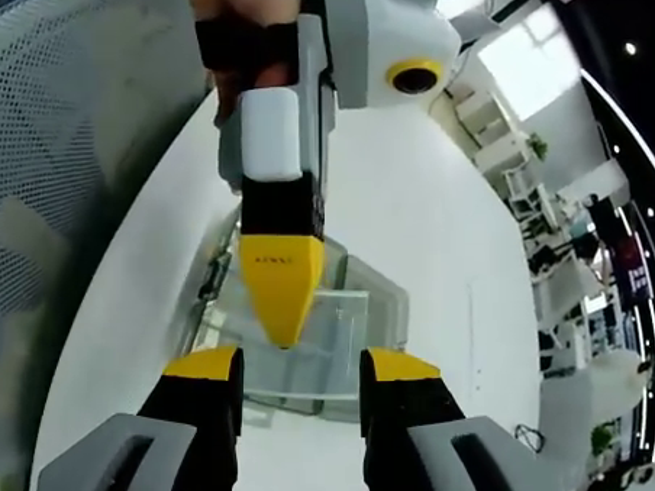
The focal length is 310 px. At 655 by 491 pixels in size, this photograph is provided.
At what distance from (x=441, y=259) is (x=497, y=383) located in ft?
1.079

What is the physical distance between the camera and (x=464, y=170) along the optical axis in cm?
85.8

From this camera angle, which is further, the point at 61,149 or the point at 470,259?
the point at 470,259

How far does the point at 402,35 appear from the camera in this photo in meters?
0.103

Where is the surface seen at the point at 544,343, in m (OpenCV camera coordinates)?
(1.562, 0.742, 1.727)

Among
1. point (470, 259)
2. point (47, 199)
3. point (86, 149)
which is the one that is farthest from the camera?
point (470, 259)

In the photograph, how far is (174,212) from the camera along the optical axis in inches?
9.72

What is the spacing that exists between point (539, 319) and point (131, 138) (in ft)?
7.565

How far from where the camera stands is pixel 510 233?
101.3 centimetres

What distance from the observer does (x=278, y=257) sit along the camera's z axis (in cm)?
10.6

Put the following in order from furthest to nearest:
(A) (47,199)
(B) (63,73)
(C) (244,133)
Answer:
(A) (47,199) → (B) (63,73) → (C) (244,133)

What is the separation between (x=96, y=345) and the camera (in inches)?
6.61

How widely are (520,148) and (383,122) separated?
343.6 centimetres

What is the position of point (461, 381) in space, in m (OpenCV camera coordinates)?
(0.231, 0.236, 0.455)

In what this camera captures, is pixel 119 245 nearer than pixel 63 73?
No

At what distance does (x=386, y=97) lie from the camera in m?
0.147

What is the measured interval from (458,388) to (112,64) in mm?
612

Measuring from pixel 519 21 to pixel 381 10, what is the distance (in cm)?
529.1

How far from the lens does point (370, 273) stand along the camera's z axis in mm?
338

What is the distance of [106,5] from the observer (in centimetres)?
12.0

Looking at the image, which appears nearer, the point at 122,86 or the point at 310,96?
the point at 310,96

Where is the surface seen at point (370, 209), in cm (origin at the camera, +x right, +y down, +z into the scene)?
(6.2, -5.2, 44.0)

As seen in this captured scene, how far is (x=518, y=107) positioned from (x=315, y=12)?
18.126 feet
